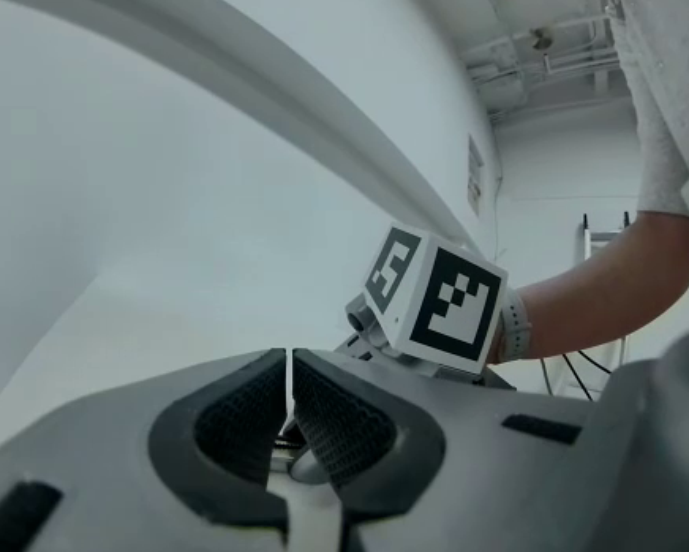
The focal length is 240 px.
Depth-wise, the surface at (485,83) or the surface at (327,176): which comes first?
surface at (327,176)
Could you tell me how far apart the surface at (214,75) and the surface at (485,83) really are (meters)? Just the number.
2.542
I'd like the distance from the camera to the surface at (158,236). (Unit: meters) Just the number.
0.460
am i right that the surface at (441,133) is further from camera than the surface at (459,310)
yep
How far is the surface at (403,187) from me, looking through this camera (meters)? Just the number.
1.162
